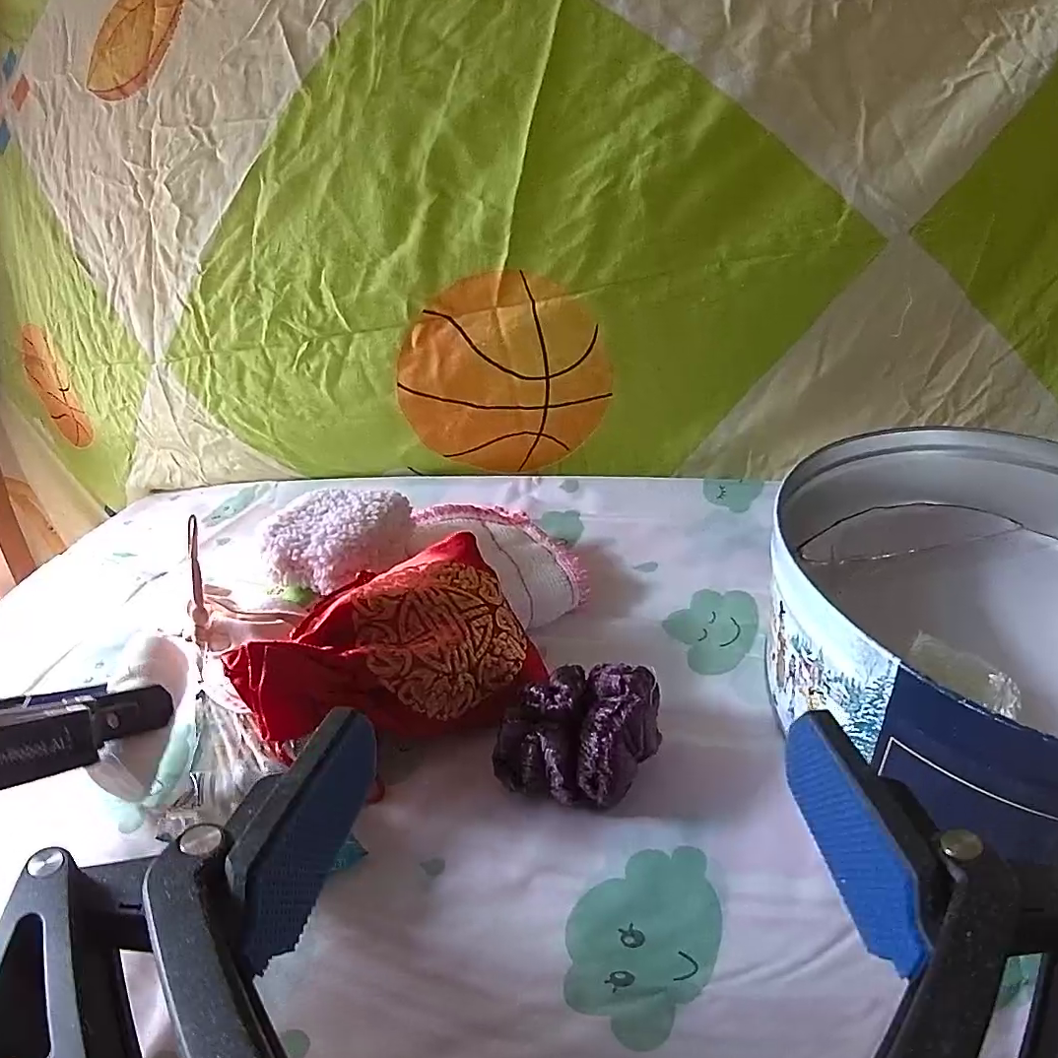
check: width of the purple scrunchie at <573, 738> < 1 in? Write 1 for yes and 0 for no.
0
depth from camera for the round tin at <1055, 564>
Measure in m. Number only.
0.271
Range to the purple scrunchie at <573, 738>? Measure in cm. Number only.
19.3
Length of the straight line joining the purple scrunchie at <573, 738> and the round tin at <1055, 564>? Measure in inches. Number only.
11.6
